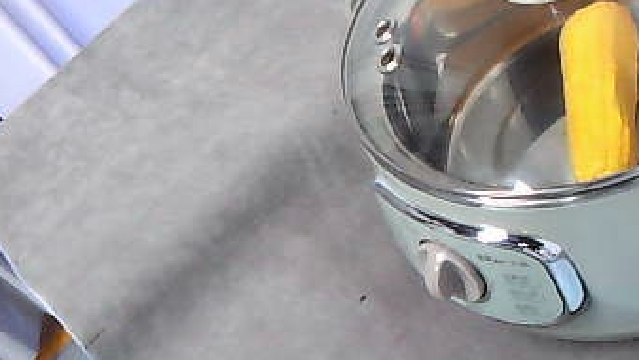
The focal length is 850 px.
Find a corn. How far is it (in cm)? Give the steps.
Pixel: (602, 72)
Endpoints: (564, 92), (638, 88)
Size in the image = sqrt((638 - 564)**2 + (92 - 88)**2) = 74 px
Actual size ~ 3.9 cm
Depth = focal length * actual size / size in the image = 850 * 3.9 / 74 = 44.8 cm
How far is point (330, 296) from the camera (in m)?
0.55
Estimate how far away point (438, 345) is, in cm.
49.7
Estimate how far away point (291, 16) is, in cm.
73.3
